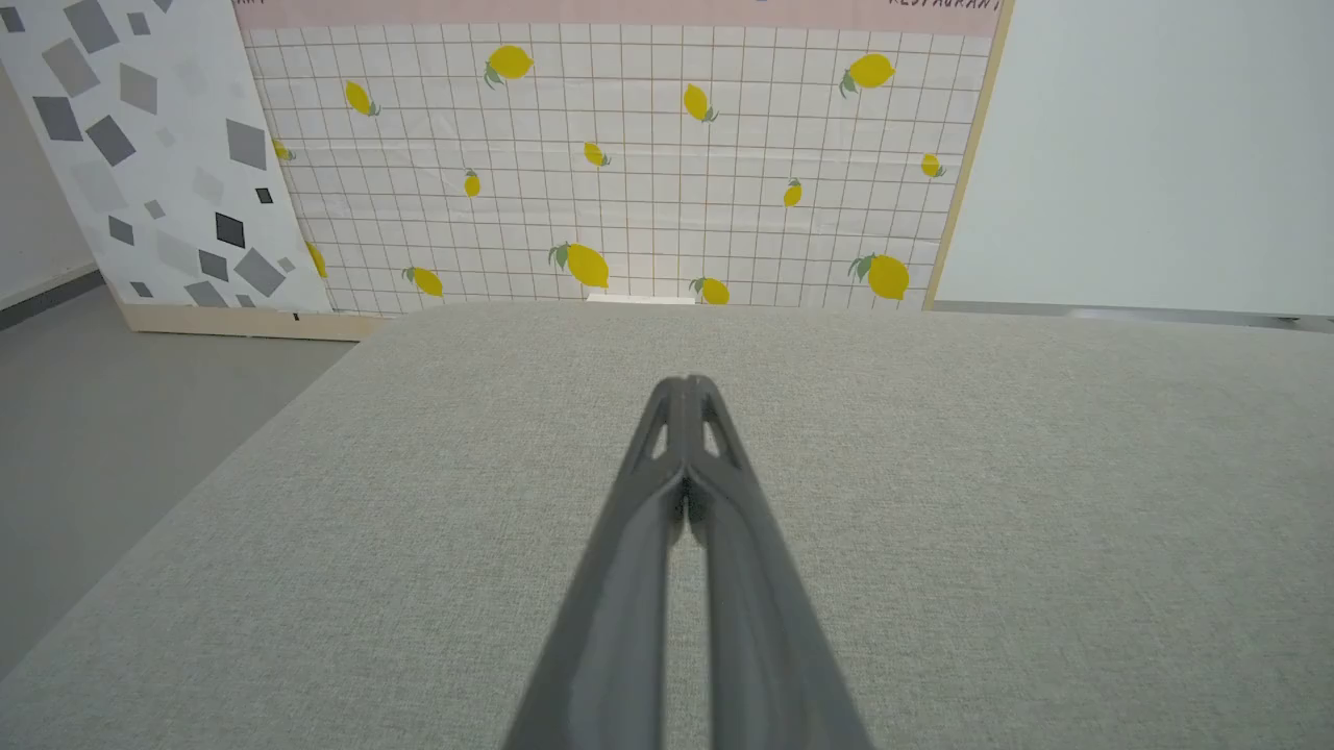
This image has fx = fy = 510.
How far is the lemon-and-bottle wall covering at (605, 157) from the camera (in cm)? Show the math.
True size ≈ 124.1 cm
Endpoints: (278, 157), (962, 157)
Size in the image = 962 - 278 = 684 px
Distance = focal length × true size / size in the image = 510 × 124.1 / 684 = 92.5 cm
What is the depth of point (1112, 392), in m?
0.36
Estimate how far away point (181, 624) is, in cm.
22.5
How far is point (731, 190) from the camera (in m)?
0.92
